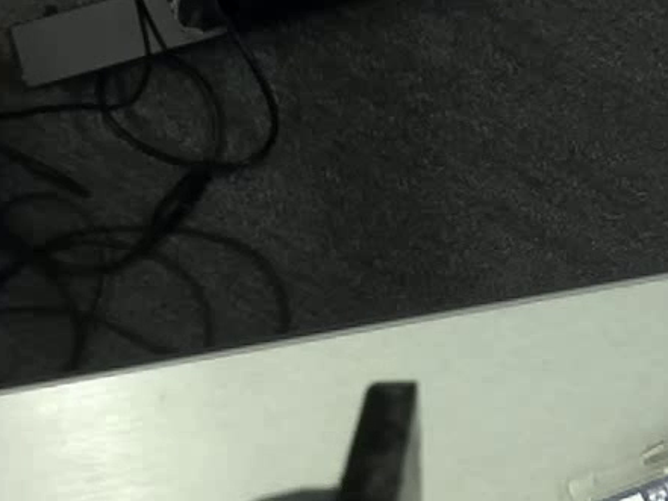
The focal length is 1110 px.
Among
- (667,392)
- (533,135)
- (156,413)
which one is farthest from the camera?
(533,135)

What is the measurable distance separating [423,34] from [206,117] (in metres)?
0.257

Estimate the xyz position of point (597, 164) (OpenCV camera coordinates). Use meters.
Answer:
(0.288, -0.095, 1.189)

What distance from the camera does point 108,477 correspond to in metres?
0.538

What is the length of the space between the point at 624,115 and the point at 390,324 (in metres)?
0.758

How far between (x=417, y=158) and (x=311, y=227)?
14.2 centimetres

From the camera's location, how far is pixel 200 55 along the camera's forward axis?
1.263 meters

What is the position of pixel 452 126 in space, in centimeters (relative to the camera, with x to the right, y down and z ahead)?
(13.1, -13.7, 121.7)

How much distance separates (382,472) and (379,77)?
3.680ft

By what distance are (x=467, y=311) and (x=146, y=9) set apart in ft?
2.713

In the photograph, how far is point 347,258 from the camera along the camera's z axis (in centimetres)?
124.8

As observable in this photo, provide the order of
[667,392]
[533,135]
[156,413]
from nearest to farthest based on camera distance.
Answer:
[667,392]
[156,413]
[533,135]

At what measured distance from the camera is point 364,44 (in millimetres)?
1230

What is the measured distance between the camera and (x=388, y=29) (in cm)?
122.4

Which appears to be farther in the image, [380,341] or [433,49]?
[433,49]

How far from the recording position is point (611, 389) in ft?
1.617

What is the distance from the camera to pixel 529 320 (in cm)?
49.5

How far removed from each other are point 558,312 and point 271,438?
0.145m

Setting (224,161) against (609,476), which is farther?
(224,161)

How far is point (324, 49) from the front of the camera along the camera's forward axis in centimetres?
123.8

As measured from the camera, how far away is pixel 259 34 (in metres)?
1.249

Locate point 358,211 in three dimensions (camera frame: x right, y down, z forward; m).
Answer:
(0.029, -0.044, 1.243)

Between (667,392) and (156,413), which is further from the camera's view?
(156,413)
